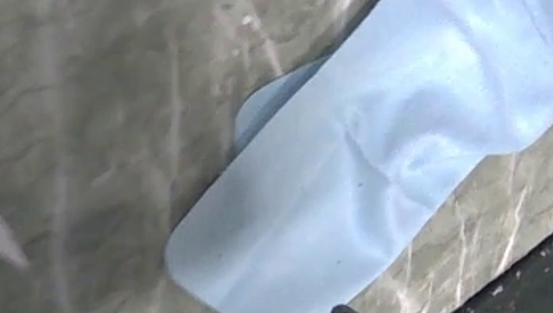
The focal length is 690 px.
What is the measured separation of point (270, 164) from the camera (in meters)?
0.185

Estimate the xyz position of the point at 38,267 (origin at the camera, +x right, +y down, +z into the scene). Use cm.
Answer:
(-5.6, 2.6, 15.4)

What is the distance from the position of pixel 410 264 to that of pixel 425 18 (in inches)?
3.09

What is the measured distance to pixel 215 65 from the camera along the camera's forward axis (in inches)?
6.69

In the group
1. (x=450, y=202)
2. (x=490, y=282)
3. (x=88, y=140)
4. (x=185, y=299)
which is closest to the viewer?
(x=88, y=140)

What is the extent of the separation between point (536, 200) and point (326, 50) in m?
0.113

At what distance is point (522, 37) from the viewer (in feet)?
0.713

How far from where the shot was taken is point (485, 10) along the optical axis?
0.695 feet

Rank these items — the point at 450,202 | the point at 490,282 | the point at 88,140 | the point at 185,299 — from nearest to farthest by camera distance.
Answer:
the point at 88,140
the point at 185,299
the point at 450,202
the point at 490,282

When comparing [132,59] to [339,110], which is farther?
[339,110]

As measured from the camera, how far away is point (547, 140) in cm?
25.2

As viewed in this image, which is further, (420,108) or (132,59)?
(420,108)

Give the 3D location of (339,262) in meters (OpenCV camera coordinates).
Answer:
(0.018, 0.031, 0.203)

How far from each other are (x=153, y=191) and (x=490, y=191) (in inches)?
4.93

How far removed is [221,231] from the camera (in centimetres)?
18.2

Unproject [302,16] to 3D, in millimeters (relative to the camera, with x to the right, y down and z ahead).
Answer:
(6, -35, 182)

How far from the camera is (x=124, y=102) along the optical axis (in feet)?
0.519

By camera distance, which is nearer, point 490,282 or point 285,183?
point 285,183

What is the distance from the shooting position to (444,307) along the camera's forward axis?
0.798 feet

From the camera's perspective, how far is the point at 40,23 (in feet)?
0.470

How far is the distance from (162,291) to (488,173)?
12.1 cm

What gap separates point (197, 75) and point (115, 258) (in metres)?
0.049

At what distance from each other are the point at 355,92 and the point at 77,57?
0.243 ft
